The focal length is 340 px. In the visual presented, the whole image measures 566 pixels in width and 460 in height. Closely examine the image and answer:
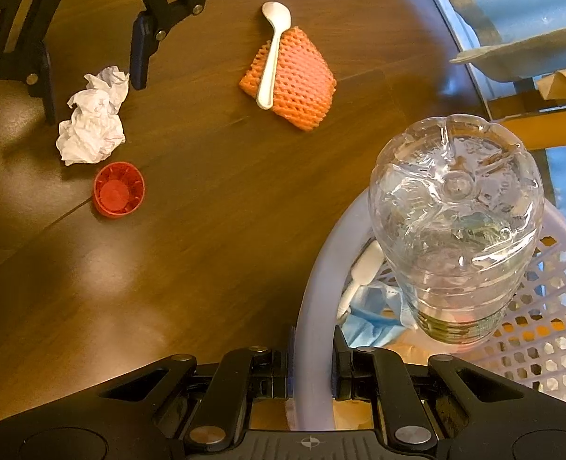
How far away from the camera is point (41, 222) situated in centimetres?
19.6

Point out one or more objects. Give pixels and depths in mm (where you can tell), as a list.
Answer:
- pale laundry basket (315, 281)
- tissue (90, 122): 197 mm
- clear plastic bottle (457, 225)

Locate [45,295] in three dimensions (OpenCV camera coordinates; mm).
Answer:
(-158, 40, 193)

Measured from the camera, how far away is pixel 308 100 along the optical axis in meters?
0.314

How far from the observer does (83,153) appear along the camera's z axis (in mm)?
194

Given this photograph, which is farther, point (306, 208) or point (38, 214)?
point (306, 208)

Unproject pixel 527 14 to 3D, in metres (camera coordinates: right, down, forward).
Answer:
(0.499, -0.471, 0.511)

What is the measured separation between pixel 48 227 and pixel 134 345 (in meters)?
0.102

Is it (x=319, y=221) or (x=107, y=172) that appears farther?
(x=319, y=221)

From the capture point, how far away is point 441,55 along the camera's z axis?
1.890 feet

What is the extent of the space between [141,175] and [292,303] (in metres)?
0.173

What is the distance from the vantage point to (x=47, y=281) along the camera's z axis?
0.194 metres

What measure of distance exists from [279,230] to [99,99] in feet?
0.609

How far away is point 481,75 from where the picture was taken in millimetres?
678

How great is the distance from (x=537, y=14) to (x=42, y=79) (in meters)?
0.830

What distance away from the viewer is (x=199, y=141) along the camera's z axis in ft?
0.891

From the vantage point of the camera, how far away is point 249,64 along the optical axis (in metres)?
0.306

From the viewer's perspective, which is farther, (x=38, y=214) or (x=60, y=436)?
(x=38, y=214)
